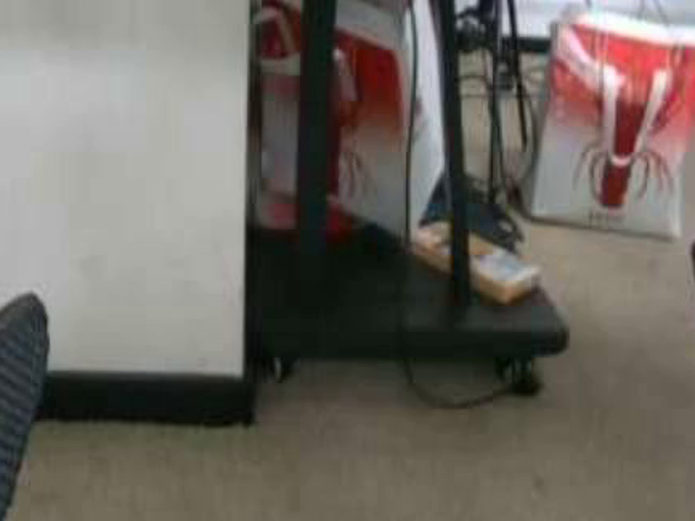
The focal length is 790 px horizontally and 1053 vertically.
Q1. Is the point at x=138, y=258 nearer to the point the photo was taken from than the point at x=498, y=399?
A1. yes

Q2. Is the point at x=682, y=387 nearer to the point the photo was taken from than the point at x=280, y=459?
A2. no

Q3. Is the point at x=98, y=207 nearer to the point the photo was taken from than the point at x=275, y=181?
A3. yes

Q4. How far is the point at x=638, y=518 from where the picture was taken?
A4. The camera is separated from the point at x=638, y=518 by 33.8 in.

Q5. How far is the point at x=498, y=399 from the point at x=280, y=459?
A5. Taking depth into account, the point at x=498, y=399 and the point at x=280, y=459 are 12.0 in apart.

